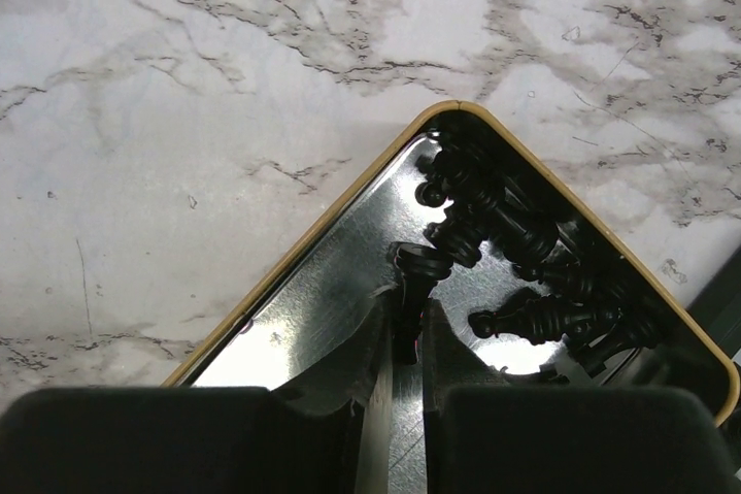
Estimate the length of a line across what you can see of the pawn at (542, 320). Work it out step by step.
Physical size ≈ 4.9 cm
Endpoints: (469, 323), (617, 317)
Size in pixels = √((617 − 469)² + (323 − 317)²) = 148 px
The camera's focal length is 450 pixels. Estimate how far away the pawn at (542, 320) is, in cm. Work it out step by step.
Depth = focal length × physical size / size in pixels = 450 × 4.9 / 148 = 14.9 cm
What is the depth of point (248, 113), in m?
0.14
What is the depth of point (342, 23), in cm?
14.4
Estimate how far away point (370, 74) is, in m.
0.15
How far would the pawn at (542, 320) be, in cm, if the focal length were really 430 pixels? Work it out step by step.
Depth = focal length × physical size / size in pixels = 430 × 4.9 / 148 = 14.2 cm
